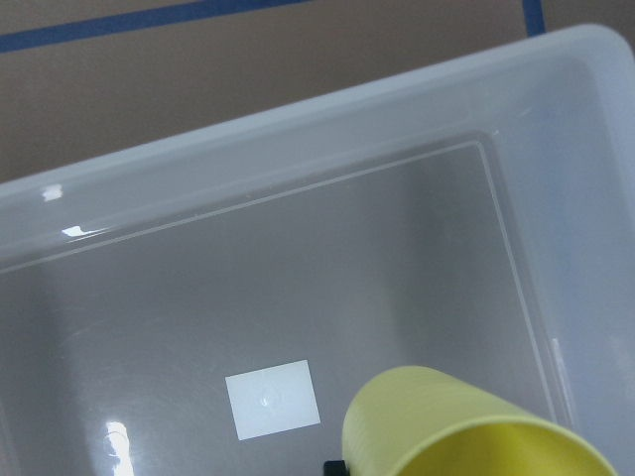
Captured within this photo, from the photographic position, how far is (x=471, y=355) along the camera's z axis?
0.25 m

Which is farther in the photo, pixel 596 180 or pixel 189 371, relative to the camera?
pixel 189 371

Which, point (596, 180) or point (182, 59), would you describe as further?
point (182, 59)

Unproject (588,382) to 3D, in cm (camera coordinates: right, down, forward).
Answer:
(14.3, 7.5, 24.3)

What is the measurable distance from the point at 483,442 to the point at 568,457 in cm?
3.3

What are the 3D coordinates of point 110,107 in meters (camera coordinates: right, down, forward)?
(-0.112, -0.072, 0.250)

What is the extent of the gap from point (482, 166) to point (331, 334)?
12.1cm

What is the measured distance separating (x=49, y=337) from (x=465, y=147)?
0.811 ft

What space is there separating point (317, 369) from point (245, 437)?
0.05 m

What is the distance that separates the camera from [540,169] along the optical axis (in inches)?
8.31

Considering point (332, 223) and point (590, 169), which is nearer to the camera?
point (590, 169)

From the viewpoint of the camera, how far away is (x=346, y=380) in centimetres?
24.9

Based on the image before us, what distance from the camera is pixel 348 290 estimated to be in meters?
0.25

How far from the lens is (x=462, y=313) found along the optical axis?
0.25 meters

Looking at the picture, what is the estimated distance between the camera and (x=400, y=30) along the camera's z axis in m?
0.25

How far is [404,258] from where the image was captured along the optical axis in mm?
248

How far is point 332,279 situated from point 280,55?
0.12 m

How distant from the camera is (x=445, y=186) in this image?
0.25 m

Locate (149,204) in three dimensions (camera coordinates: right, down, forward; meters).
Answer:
(-0.090, -0.019, 0.246)

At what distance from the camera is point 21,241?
0.25 m
